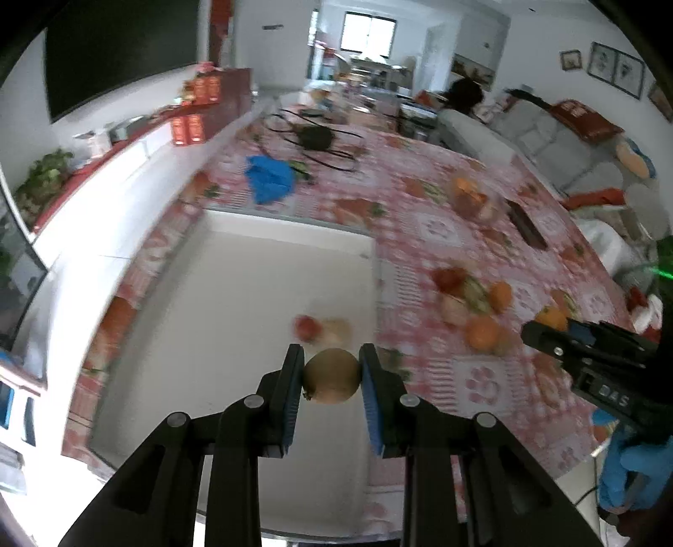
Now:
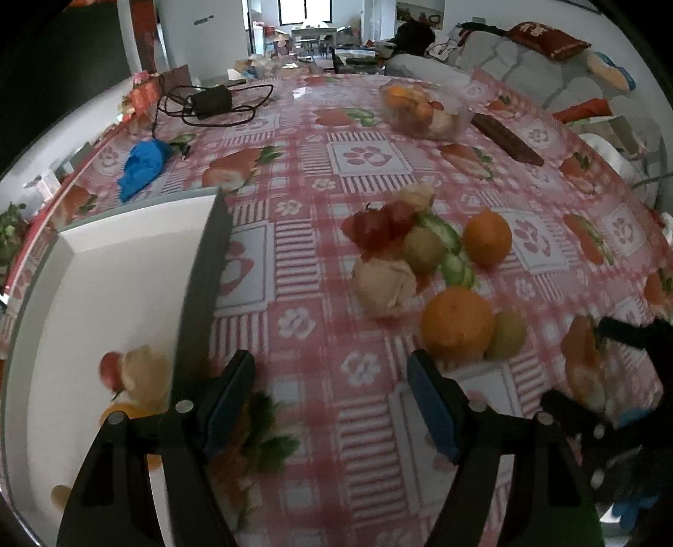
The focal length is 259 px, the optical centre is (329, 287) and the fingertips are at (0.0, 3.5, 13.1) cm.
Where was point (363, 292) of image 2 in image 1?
[446, 311]
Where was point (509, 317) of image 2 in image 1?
[504, 338]
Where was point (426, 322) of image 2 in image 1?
[470, 331]
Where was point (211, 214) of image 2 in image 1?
[373, 251]
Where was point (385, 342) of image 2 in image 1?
[449, 336]
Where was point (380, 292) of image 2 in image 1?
[454, 311]
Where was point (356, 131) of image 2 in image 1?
[430, 205]
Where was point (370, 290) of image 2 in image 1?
[450, 311]
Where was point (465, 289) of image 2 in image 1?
[487, 319]
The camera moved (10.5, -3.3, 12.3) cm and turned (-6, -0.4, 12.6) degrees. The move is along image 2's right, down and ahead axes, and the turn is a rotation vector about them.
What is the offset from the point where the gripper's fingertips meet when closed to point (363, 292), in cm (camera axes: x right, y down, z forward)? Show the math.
Same point in image 1: (446, 311)
Lens distortion: too large to triangulate
Depth ≈ 12.3 cm
Right of the camera = (x − centre x) × depth ÷ focal length = (363 − 329) × 12.3 ÷ 259 = 1.6 cm
Down from the camera = (y − centre y) × depth ÷ focal length = (292 − 287) × 12.3 ÷ 259 = 0.2 cm
From the fingertips = (right, down, depth) − fingertips = (1.6, 0.2, 12.3) − (0.0, 3.5, 13.1) = (1.6, -3.3, -0.8) cm
Is that point where the fingertips would close? no
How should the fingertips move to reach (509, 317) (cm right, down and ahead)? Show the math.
Same point in image 1: (504, 338)
Lens distortion: too large to triangulate
Depth ≈ 11.2 cm
Right of the camera ≈ 9.5 cm
Down from the camera ≈ 1.6 cm
From the fingertips = (right, down, depth) − fingertips = (9.5, 1.6, 11.2) − (0.0, 3.5, 13.1) = (9.5, -1.9, -1.9) cm
Is that point where the fingertips would close? no
